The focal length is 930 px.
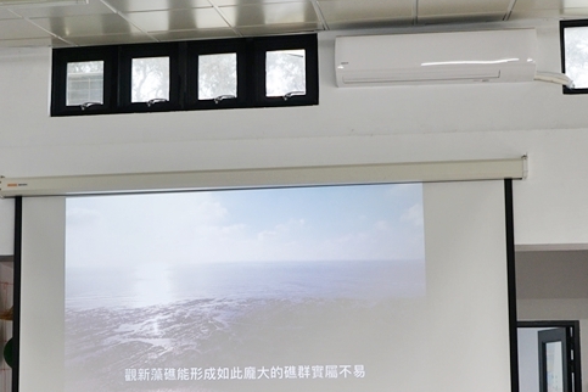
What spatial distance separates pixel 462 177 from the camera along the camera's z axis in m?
6.14

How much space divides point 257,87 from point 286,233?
1.08 meters

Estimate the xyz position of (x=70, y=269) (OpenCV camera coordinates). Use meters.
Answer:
(-1.56, 0.51, 6.40)

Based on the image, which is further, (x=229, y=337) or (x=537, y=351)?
(x=537, y=351)

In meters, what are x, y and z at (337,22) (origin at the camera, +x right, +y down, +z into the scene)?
(0.29, -1.15, 6.34)

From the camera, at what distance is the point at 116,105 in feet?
22.0

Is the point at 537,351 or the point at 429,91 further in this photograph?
the point at 537,351

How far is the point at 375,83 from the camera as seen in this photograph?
634cm

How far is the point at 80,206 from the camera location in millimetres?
6475

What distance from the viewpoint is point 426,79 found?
624cm

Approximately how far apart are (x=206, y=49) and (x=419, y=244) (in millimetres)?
2060

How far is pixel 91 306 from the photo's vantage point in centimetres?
633

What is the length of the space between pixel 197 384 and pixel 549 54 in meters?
3.23

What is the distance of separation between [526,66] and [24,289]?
370cm

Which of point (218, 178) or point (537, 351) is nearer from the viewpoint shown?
point (218, 178)

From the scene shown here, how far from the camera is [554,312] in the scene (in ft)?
25.6

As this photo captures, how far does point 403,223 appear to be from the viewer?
6161 mm

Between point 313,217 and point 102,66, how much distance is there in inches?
76.2

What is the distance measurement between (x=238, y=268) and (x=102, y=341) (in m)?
1.06

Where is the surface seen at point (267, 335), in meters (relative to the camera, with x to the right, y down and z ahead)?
(-0.18, 0.93, 6.12)

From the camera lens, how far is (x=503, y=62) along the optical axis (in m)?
6.15
